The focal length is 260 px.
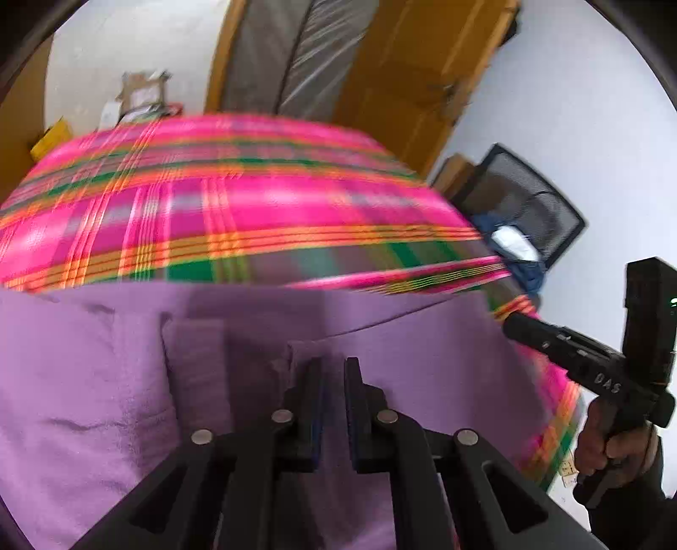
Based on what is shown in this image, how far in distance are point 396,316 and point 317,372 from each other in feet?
0.304

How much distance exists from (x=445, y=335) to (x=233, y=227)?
0.197m

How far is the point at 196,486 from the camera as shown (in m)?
0.046

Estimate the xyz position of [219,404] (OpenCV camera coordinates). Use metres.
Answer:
(-0.057, 0.052, 0.110)

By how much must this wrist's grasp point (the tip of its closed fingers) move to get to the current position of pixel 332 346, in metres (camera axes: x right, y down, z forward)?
(-0.002, -0.006, 0.017)

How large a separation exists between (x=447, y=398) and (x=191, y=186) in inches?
11.61

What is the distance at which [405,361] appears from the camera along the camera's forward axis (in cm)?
16.3

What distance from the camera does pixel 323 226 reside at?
25.4 cm

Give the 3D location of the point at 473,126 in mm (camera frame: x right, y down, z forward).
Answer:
(619, -768, 856)

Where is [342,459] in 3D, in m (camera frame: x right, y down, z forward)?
(0.003, 0.081, 0.112)

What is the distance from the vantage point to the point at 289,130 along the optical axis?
0.434 m

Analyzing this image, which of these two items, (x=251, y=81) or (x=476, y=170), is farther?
(x=251, y=81)

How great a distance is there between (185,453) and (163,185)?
0.253 meters

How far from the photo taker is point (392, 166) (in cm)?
51.2

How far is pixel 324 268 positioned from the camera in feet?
0.709

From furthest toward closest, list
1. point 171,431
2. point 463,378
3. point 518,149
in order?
point 518,149 → point 463,378 → point 171,431

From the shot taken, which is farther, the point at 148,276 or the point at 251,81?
the point at 251,81

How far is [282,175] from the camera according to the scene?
11.54 inches

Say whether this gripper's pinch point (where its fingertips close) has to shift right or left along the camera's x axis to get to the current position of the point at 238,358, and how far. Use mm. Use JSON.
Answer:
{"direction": "left", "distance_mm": 51}

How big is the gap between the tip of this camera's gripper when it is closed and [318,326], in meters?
0.031

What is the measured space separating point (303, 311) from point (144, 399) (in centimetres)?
10.4

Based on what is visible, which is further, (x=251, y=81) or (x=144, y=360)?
(x=251, y=81)

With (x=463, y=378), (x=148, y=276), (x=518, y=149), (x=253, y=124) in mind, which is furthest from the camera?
(x=518, y=149)

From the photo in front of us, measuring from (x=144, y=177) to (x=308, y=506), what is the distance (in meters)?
0.315

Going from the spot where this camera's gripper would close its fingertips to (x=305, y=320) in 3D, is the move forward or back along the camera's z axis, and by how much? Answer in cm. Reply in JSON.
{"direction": "forward", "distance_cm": 2.3}

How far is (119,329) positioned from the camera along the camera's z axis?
9.9 centimetres

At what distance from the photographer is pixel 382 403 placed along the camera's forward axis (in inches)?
3.62
